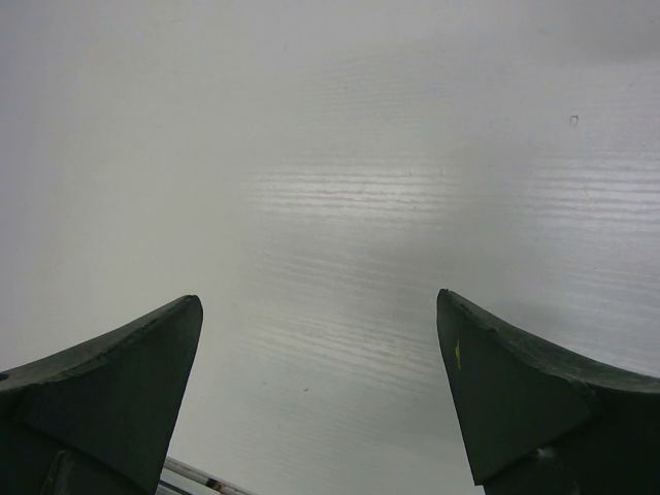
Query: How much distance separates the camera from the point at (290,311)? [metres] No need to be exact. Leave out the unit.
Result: 0.25
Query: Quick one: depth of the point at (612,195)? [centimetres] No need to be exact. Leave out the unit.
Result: 18
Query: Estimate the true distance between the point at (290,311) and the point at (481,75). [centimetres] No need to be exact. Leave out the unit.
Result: 17
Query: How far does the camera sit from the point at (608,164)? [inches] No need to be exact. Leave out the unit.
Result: 7
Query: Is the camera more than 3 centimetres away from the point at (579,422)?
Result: Yes
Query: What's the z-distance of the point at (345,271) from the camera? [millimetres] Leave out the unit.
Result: 235
